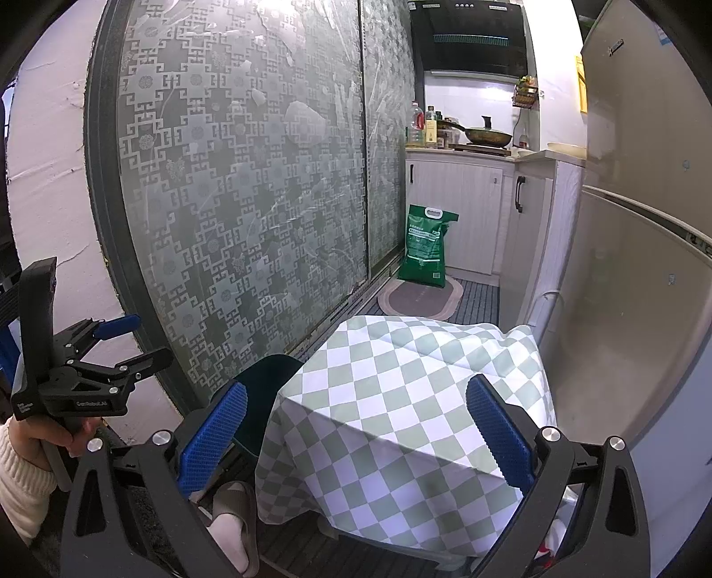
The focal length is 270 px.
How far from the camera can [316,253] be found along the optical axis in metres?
0.848

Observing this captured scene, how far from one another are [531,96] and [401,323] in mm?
1501

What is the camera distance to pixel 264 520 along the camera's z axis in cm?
37.1

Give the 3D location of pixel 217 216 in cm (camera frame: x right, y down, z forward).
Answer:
(-28.3, -17.3, 49.3)

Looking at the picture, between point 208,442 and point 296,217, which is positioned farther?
point 296,217

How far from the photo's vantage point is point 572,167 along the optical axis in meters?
0.374

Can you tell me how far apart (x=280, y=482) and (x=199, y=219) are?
0.489 m

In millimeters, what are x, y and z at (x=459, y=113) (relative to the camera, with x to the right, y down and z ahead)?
(702, -1262, 1433)

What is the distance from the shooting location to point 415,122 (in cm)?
122.9

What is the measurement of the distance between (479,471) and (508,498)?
5.1cm

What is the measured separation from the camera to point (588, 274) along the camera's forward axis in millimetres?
319

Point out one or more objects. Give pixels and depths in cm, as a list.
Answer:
- grey slipper [236, 500]: 47.8 cm

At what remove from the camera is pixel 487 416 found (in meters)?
0.089

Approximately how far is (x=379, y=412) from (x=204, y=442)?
218 millimetres

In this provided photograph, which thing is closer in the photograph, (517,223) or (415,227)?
(517,223)

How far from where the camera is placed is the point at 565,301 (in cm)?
42.2

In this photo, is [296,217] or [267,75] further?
[296,217]

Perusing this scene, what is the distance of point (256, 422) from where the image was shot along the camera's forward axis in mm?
594
